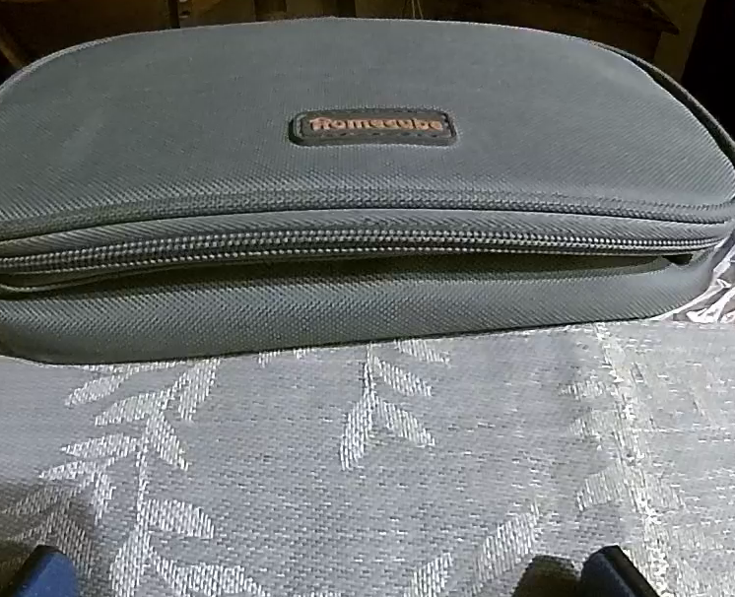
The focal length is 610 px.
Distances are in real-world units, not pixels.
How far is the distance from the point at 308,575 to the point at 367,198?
7.7 centimetres

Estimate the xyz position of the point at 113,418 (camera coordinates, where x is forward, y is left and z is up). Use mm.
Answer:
(129, 58, -26)

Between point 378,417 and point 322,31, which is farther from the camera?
point 322,31

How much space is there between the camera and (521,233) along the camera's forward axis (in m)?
0.130

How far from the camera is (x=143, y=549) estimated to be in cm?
10.8

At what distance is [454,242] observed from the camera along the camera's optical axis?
0.423ft

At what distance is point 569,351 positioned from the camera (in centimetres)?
15.0

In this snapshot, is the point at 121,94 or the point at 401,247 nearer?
the point at 401,247

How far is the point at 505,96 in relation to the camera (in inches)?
6.29

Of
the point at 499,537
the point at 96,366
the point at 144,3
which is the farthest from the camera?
the point at 144,3

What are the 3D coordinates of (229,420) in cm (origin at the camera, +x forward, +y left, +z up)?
(13.1, 3.1, -2.7)

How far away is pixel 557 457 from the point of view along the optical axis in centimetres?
12.9

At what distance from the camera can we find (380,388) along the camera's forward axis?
0.456 ft

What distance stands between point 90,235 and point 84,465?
5.0 cm

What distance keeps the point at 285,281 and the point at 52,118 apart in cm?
8.2

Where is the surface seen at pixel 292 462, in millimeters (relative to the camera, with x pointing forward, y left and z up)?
(124, 16, -35)

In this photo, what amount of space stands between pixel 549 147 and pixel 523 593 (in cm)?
10.3

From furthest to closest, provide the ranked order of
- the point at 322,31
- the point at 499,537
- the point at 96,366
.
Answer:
1. the point at 322,31
2. the point at 96,366
3. the point at 499,537

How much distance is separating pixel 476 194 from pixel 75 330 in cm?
9.6

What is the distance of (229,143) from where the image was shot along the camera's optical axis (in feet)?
0.445

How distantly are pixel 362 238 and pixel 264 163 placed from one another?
28 millimetres

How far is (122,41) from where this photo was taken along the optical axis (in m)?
0.182

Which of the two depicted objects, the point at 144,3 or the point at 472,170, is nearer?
the point at 472,170
